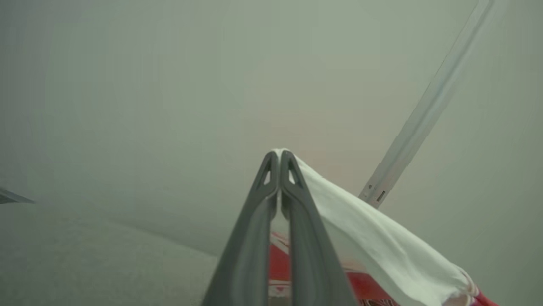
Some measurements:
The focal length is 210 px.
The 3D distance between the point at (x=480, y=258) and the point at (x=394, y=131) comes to five hundred sixty-four millimetres.
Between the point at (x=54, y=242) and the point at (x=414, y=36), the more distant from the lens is the point at (x=414, y=36).
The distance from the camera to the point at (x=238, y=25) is four hundred fifty-one millimetres.
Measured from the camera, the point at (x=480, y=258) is six hundred thirty-eight millimetres away.
